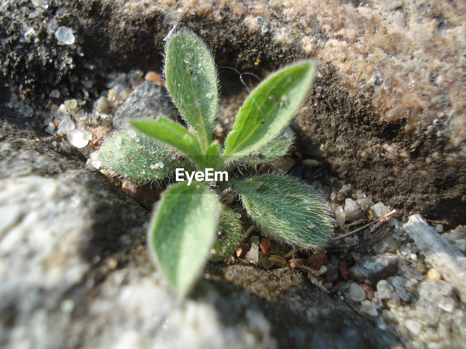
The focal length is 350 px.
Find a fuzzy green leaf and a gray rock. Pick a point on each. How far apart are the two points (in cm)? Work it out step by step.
Fuzzy green leaf: pixel (192, 82), depth ≈ 4.8 cm
Gray rock: pixel (145, 104), depth ≈ 5.2 cm
Offset across the image ≈ 0.8 cm
Depth offset = 5.2 − 4.8 = 0.4 cm
Distance = √(offset across the image² + depth offset²) = √(0.8² + 0.4²) = 0.9 cm
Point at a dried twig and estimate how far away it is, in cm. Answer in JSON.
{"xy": [364, 226], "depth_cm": 4.8}
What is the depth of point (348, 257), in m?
0.047
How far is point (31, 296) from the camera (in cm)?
3.2
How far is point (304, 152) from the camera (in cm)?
5.5
